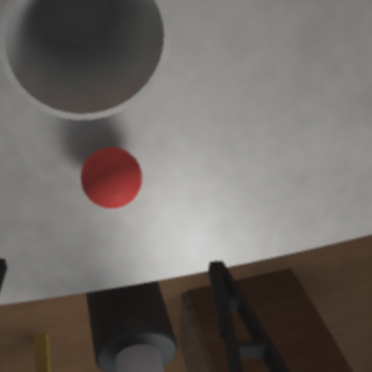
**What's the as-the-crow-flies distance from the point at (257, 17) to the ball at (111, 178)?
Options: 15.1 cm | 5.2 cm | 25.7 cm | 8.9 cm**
15.1 cm

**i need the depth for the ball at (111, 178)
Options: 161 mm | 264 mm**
264 mm

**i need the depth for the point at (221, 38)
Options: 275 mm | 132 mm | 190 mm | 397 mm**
275 mm

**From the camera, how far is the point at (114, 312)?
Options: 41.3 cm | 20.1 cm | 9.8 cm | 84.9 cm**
41.3 cm

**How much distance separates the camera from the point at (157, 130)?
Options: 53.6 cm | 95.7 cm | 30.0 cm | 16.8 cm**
30.0 cm

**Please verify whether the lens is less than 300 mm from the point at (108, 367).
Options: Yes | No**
No

